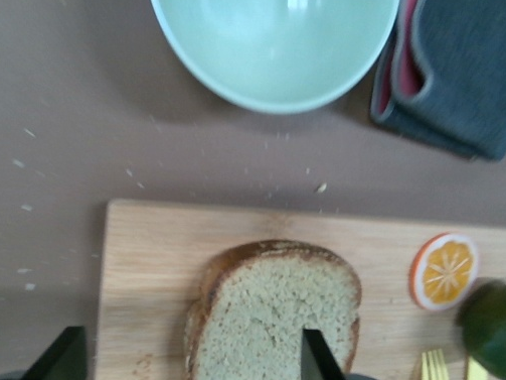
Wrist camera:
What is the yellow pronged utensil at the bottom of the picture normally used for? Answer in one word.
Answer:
Eating
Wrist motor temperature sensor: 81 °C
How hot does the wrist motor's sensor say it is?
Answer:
81 °C
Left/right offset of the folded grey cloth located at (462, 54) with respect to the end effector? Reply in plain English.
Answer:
That's 6.4 inches to the right.
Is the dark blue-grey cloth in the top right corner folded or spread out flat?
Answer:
Folded up
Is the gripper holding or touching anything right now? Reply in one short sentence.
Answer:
The gripper's jaws are open and don't appear to be holding anything, though one tip is over or against the bread.
